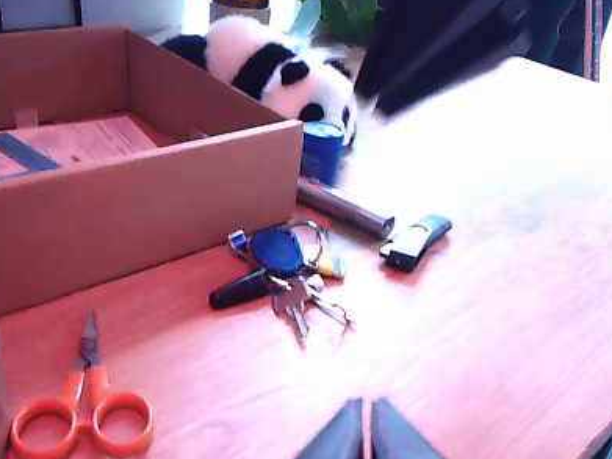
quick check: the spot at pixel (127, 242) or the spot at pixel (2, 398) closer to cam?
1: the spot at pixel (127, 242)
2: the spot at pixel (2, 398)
2: the spot at pixel (2, 398)
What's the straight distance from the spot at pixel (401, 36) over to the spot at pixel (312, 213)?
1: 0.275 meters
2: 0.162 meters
2: 0.162 meters
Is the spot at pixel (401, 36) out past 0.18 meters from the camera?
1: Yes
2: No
1: Yes
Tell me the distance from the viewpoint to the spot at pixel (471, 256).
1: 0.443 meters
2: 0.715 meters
1: 0.443 meters
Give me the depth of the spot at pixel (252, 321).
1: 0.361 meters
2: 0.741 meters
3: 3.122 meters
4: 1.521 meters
1: 0.361 meters
